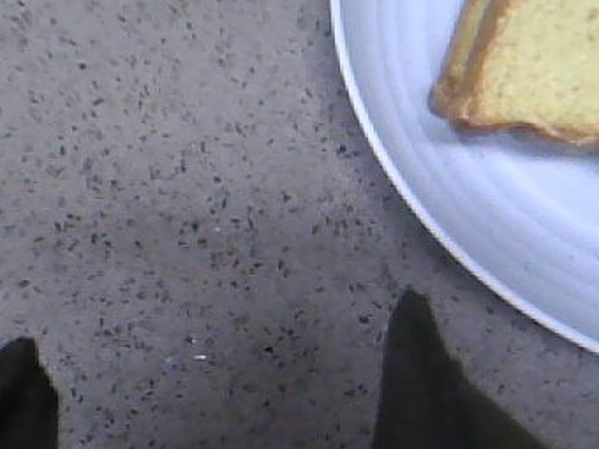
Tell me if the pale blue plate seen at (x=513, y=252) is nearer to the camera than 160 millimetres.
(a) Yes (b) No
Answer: (b) No
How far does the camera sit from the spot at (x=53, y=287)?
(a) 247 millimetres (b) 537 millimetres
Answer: (a) 247 millimetres
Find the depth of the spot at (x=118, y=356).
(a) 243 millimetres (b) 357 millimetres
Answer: (a) 243 millimetres
